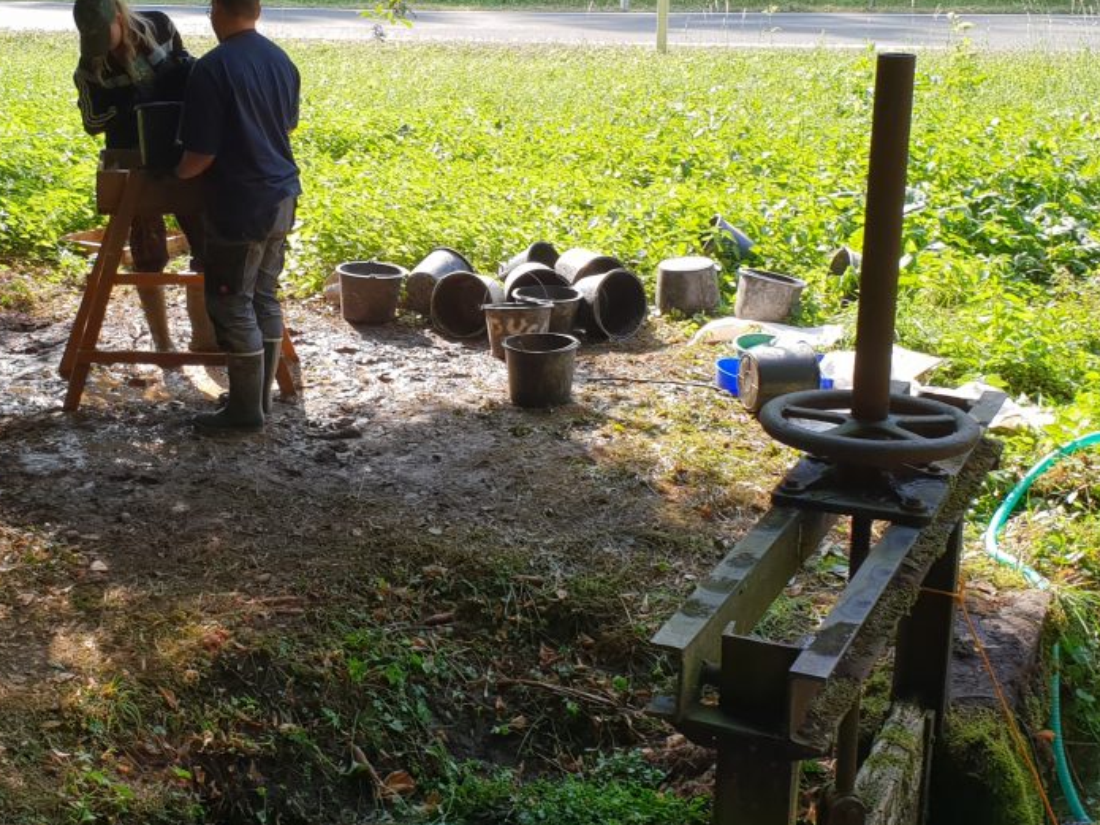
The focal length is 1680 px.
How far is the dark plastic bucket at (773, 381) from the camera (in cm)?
603.5
